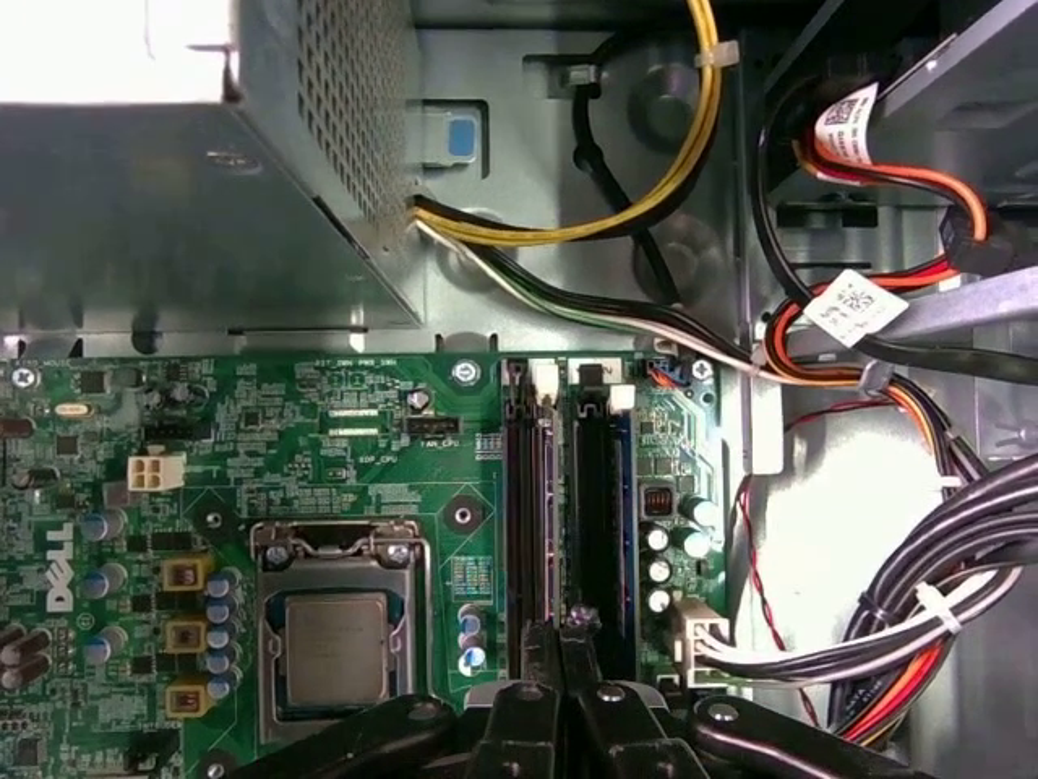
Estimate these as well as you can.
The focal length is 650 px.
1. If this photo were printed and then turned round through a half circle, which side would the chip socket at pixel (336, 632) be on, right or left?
right
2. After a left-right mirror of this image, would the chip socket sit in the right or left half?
right
